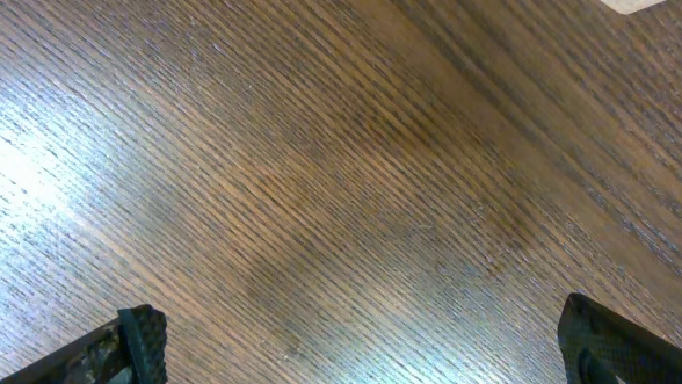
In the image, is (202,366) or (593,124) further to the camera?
(202,366)

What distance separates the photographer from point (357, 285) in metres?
0.116

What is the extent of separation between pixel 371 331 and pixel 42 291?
0.107m

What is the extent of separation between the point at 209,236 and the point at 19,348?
0.079 m

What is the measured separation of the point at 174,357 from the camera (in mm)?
125

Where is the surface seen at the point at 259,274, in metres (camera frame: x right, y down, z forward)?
(-0.025, 0.025, 0.117)

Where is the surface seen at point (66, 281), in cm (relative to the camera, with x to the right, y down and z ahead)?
(-8.8, 2.9, 12.2)

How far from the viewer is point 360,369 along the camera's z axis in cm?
12.2

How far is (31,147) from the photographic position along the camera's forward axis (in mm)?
113

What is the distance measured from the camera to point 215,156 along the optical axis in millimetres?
110

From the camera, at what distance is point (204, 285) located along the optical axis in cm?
11.9

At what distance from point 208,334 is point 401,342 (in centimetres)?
6.3

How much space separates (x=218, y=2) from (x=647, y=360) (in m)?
0.124

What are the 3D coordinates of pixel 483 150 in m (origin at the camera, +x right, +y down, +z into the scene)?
(0.040, -0.012, 0.105)

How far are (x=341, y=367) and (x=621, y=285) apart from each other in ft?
0.296

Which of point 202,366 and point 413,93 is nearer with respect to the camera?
point 413,93

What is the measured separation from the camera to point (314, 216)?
11.2 cm

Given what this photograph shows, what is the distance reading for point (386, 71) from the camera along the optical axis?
10.3cm

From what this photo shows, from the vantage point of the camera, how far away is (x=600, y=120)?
0.333 ft

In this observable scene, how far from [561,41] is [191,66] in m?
0.101
